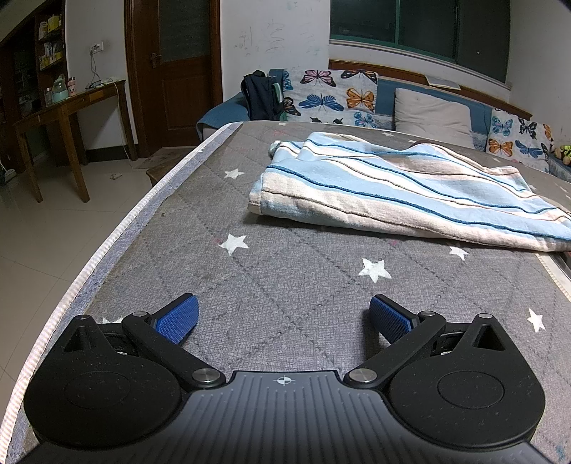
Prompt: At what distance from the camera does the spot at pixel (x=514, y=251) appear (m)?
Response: The camera is separated from the spot at pixel (x=514, y=251) by 0.19 m.

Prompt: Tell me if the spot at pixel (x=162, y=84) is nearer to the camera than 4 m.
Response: Yes.

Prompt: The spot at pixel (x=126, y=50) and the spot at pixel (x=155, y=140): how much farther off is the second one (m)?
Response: The depth gap between the spot at pixel (x=126, y=50) and the farther spot at pixel (x=155, y=140) is 0.63 m.

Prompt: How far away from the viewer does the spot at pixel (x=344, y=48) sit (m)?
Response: The depth at the spot at pixel (x=344, y=48) is 1.86 m.

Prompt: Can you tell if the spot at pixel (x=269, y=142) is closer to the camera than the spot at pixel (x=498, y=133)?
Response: Yes.

